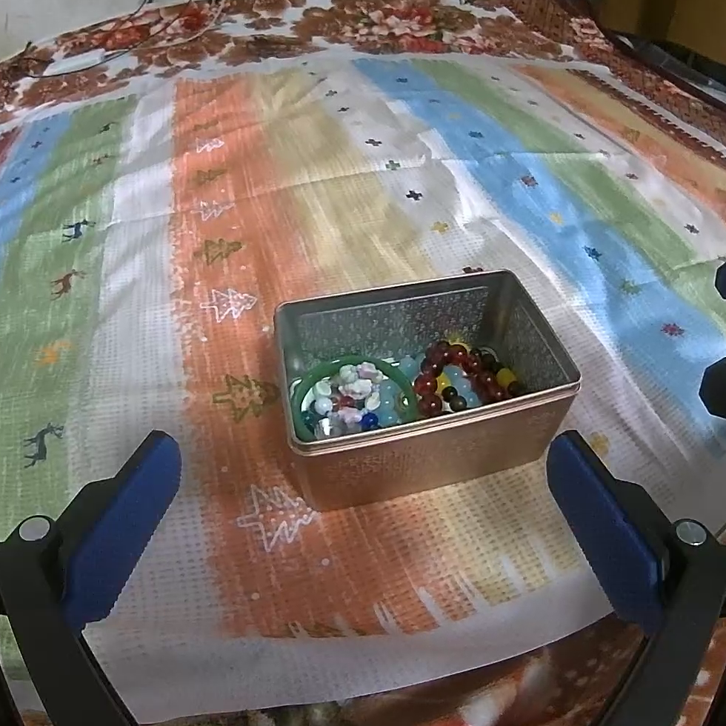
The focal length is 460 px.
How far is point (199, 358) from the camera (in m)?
0.29
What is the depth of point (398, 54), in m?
0.79
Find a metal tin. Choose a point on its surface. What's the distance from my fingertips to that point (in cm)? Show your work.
Where the fingertips would meet: pixel (362, 429), depth ≈ 13.1 cm
Metal tin: pixel (493, 311), depth ≈ 28.0 cm
Forward = object depth − fingertip depth = 28.0 − 13.1 = 14.9 cm
Right of the fingertips ≈ 8.2 cm
Down from the fingertips ≈ -3.4 cm
Distance = √(forward² + right² + down²) = √(14.9² + 8.2² + (-3.4)²) = 17.3 cm
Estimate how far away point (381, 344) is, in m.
0.28
